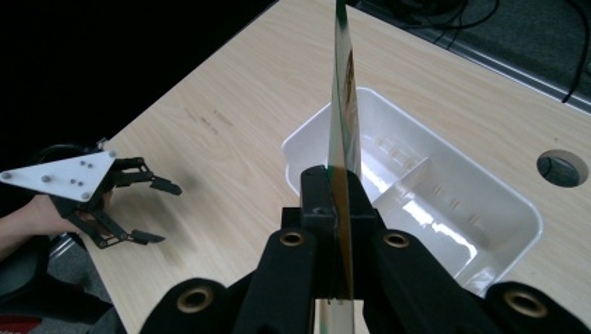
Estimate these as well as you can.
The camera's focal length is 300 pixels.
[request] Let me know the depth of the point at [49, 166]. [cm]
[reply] 29.8 centimetres.
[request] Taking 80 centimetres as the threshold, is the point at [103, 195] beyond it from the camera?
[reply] No.
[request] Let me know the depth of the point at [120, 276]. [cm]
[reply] 42.1 centimetres.
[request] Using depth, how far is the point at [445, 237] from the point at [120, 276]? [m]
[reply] 0.429 metres.
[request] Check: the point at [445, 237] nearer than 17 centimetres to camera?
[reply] No.
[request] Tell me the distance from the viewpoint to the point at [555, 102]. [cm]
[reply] 38.7 centimetres.
